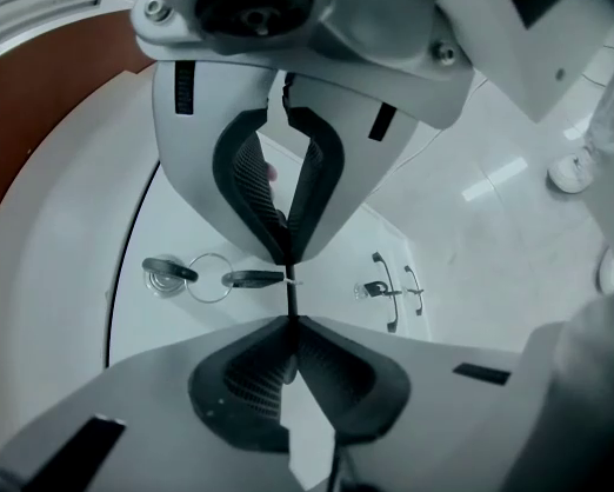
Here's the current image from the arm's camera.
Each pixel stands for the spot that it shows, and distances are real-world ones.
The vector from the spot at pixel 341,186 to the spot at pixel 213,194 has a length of 6 centimetres.
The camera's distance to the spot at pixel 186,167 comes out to 6 centimetres.
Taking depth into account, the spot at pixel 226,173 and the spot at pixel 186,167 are 2 centimetres apart.
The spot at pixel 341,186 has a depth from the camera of 8 centimetres.
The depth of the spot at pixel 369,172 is 7 centimetres.
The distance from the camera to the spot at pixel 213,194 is 7 centimetres.
